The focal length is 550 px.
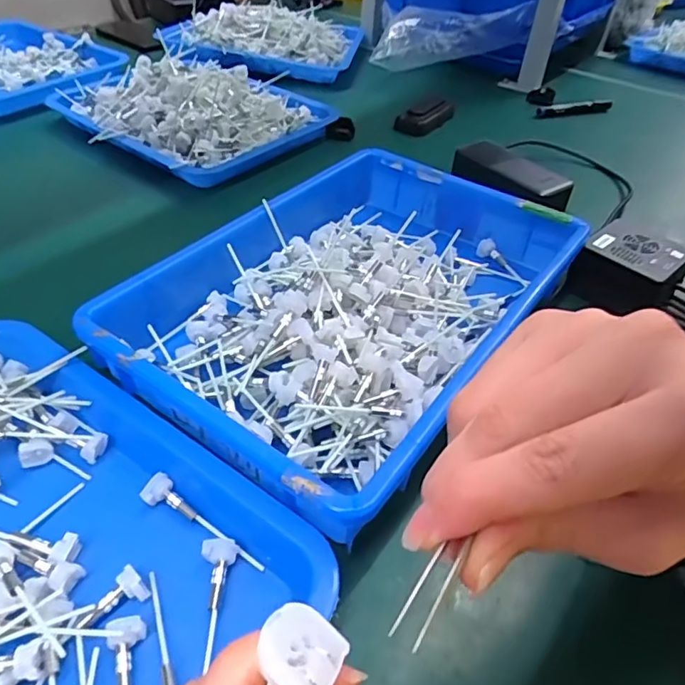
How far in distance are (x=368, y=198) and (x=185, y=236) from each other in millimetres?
207

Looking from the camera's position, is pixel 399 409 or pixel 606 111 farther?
pixel 606 111

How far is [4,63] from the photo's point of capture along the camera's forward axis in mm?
800

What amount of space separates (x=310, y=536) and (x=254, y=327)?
164mm

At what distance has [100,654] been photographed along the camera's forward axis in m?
0.27

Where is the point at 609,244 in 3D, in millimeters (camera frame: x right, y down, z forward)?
(234, -86, 488)

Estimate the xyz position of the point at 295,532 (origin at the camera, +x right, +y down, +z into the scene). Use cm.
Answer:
(-2.5, 10.1, 29.9)

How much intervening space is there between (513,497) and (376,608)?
7.67 inches

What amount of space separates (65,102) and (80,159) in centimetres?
8.8

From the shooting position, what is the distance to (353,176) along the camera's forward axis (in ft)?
1.84

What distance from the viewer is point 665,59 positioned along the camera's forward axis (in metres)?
1.09

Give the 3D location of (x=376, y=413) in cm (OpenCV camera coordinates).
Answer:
(2.1, 4.3, 34.4)

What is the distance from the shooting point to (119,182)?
0.63 meters

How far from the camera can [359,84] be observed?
885mm

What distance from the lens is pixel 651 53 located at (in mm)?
1127

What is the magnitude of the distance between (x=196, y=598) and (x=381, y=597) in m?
0.10

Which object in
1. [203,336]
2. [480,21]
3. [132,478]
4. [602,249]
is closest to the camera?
[132,478]

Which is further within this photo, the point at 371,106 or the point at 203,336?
the point at 371,106

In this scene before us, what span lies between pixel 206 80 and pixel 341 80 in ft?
0.97

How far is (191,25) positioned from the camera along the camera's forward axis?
0.86 metres

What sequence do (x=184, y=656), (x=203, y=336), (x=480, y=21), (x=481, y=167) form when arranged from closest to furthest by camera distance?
(x=184, y=656) → (x=203, y=336) → (x=481, y=167) → (x=480, y=21)

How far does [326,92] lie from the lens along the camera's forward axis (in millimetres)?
877

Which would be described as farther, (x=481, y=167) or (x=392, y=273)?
(x=481, y=167)
